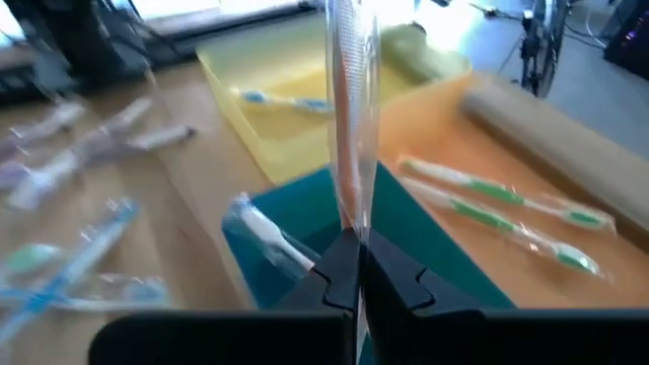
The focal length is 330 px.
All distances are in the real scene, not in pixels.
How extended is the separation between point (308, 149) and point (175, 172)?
14.6 cm

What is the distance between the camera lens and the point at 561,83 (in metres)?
2.03

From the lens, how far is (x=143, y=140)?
1.154ft

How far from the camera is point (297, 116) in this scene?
0.39m

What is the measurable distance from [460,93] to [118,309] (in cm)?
37.7

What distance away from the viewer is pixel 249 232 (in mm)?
214

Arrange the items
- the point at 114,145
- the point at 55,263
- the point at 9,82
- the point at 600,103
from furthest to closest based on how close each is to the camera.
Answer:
the point at 600,103
the point at 9,82
the point at 114,145
the point at 55,263

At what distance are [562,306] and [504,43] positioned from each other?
2.59 metres

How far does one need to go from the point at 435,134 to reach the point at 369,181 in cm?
28.3

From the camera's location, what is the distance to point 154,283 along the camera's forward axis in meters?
0.25

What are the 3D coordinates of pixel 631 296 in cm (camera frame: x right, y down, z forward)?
(23.4, 8.9, 25.4)

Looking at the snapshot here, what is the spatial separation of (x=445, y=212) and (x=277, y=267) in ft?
0.55

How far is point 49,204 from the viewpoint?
0.30 meters

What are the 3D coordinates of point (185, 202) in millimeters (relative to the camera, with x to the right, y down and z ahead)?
(-136, 19, 306)

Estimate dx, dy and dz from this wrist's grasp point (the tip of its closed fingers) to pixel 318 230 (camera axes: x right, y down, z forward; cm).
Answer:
(-2.1, 2.2, 16.5)

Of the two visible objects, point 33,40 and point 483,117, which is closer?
point 483,117

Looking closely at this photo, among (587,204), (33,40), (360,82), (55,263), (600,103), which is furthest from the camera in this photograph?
(600,103)

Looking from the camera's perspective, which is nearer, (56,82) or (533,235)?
(533,235)

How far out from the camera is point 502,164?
34.4cm

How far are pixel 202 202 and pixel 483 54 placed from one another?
7.920ft

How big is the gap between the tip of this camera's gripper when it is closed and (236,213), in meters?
0.13

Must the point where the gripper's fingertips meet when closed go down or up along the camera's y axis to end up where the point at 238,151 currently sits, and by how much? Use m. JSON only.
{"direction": "up", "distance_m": 0.051}

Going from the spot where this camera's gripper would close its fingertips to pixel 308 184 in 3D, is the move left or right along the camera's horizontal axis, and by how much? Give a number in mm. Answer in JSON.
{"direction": "left", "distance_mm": 27}

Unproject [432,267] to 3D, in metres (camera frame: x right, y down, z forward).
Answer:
(0.069, 0.058, 0.224)

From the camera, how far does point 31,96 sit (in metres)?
0.39

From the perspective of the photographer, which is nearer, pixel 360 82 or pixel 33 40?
pixel 360 82

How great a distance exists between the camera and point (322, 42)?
449mm
